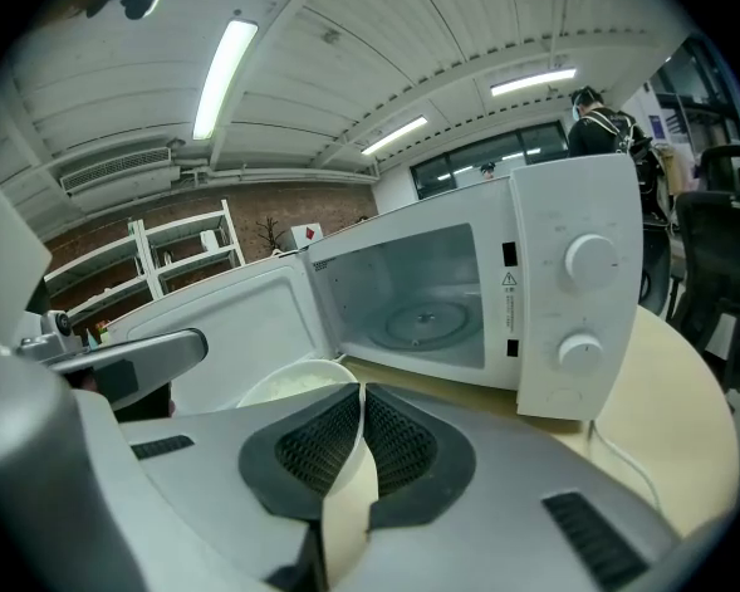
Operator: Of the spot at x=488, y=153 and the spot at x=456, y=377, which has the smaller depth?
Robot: Between the spot at x=488, y=153 and the spot at x=456, y=377, the one that comes first in depth is the spot at x=456, y=377.
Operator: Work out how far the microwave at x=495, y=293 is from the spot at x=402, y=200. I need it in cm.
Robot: The distance separating the microwave at x=495, y=293 and the spot at x=402, y=200 is roughly 513.5 centimeters.
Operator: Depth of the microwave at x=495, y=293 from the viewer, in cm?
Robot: From where the picture was taken, the microwave at x=495, y=293 is about 18.0 centimeters away.
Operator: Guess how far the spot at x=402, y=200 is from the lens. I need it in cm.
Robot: From where the picture was taken, the spot at x=402, y=200 is about 461.7 centimeters away.
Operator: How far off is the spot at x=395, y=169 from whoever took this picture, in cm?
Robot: From the lens, the spot at x=395, y=169 is about 437.3 centimeters away.
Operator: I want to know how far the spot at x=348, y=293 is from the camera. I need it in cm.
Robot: The spot at x=348, y=293 is at a depth of 45.3 centimeters.
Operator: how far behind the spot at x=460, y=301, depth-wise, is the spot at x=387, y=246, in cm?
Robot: From the camera, the spot at x=387, y=246 is more distant than the spot at x=460, y=301 by 11.4 centimeters.
